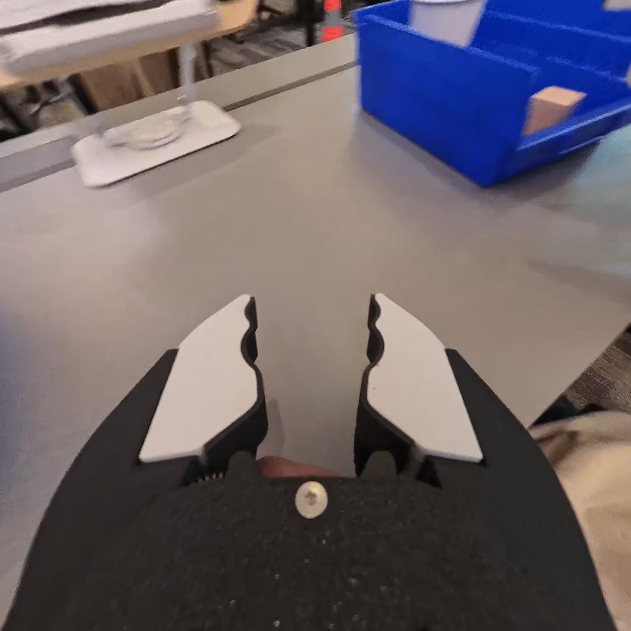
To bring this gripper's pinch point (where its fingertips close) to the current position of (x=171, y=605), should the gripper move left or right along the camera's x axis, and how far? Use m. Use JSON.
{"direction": "left", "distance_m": 0.019}

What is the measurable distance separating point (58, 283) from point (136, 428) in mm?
292

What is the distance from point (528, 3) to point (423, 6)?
0.144 metres

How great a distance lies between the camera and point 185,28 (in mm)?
279

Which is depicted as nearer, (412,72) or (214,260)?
(214,260)

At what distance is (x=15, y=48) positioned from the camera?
22.7 cm

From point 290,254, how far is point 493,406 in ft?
0.718

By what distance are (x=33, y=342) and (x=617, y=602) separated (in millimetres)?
441

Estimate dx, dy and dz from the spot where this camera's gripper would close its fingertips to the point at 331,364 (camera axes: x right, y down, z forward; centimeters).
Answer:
(1.3, 4.6, 5.2)

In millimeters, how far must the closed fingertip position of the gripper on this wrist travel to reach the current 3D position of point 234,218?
203

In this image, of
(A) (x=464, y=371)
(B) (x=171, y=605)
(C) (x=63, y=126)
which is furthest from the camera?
(C) (x=63, y=126)

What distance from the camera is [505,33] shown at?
371mm

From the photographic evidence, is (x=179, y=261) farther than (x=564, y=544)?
Yes

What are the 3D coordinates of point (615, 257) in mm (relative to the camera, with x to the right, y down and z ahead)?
(257, -49, 227)

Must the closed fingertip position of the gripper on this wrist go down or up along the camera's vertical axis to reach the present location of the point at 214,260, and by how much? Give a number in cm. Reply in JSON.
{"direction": "up", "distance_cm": 4.5}

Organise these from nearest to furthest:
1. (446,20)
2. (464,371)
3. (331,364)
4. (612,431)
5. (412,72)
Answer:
(464,371) → (331,364) → (612,431) → (412,72) → (446,20)

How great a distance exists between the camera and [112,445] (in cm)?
6.2

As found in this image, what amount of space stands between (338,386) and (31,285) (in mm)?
317

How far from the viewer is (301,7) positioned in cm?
354.0

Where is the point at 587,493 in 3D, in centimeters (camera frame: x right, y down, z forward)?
(19.7, 12.9, 19.2)

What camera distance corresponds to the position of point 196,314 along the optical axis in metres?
0.229

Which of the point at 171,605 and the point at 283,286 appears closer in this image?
the point at 171,605

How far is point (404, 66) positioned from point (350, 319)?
316 millimetres

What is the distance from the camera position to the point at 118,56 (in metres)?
0.272

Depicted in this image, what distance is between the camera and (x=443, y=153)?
0.315 m

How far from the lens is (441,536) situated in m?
0.044

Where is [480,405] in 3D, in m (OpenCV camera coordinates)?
(0.044, 0.024, 0.071)
